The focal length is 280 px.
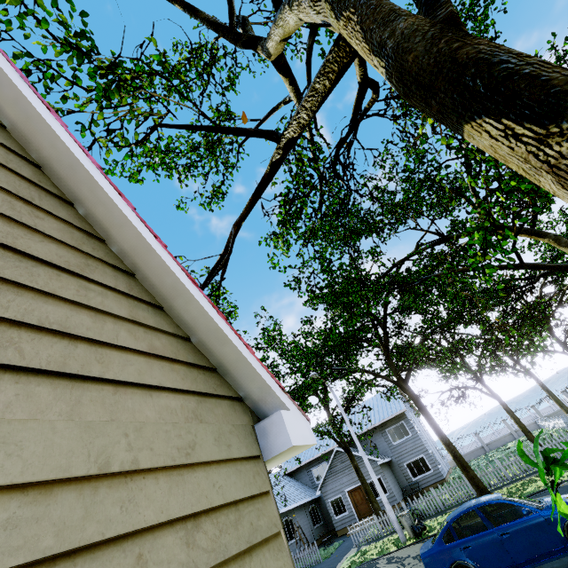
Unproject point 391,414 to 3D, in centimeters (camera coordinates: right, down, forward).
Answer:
(1068, 1296, 2812)

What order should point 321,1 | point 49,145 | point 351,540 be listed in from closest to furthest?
1. point 49,145
2. point 321,1
3. point 351,540

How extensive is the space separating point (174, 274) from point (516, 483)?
1998cm

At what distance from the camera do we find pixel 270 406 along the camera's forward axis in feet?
8.73

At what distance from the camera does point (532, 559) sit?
6.29m

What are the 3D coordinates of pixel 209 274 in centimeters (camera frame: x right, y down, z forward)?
(-175, -22, 671)

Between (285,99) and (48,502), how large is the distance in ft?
26.4

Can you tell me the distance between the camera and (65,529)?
1.13 m

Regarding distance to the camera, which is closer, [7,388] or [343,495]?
[7,388]

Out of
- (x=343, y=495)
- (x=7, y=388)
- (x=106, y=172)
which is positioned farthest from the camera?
(x=343, y=495)

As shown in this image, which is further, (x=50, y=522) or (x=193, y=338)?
(x=193, y=338)

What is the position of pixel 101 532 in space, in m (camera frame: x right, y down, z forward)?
(-0.78, 1.06, 1.21)

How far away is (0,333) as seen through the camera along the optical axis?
4.48ft

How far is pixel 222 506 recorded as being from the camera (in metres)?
1.79

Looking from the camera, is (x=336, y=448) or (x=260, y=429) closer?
(x=260, y=429)

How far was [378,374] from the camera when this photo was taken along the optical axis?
16484 millimetres

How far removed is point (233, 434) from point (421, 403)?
17.4 meters

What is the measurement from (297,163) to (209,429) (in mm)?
6122

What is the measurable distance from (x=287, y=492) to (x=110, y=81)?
104 feet

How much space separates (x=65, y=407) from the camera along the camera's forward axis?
1.40m

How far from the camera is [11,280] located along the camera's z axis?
1.55 meters

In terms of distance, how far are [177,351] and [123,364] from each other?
0.51 metres

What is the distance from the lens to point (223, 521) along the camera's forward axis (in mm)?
1725
